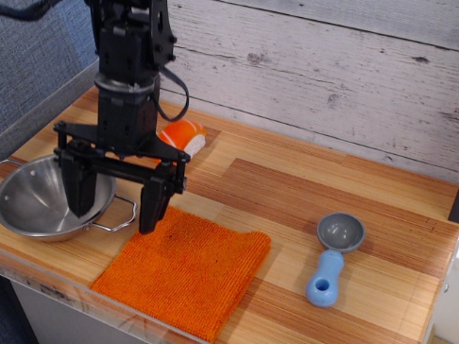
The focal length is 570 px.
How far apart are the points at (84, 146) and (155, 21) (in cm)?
11.5
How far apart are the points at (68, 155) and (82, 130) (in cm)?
2.0
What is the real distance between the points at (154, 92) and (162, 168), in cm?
5.5
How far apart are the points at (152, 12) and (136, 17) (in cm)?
5.0
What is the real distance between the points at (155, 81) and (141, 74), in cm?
3.1
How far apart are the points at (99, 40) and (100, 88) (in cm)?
3.3
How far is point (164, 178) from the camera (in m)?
0.40
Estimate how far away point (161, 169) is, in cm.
40.5
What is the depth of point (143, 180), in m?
0.41
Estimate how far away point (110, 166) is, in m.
0.42
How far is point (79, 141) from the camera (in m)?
0.42
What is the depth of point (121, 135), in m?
0.39
